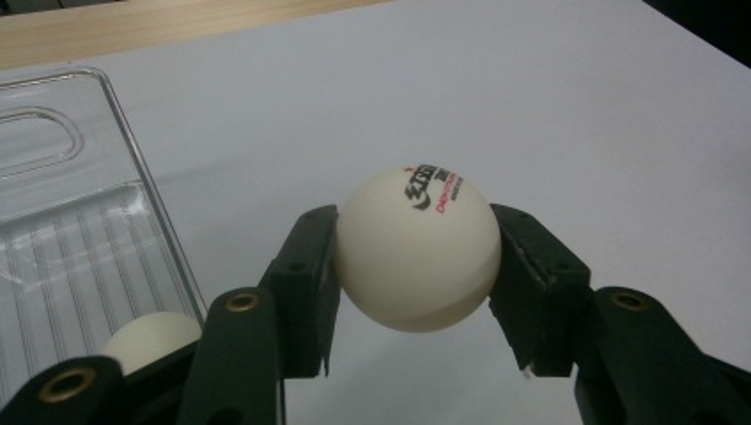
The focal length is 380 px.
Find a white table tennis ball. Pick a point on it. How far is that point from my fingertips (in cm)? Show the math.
Where the fingertips would meet: pixel (410, 234), depth ~ 11.2 cm
White table tennis ball: pixel (418, 234), depth ~ 6.8 cm
Ahead = object depth - fingertip depth = 6.8 - 11.2 = -4.4 cm
Right of the fingertips ~ -0.3 cm
Down from the fingertips ~ -0.3 cm
Straight-line distance = sqrt(ahead**2 + right**2 + down**2) = sqrt((-4.4)**2 + (-0.3)**2 + (-0.3)**2) = 4.4 cm
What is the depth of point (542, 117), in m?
0.311
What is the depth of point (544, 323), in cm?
6.4
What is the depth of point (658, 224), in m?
0.268
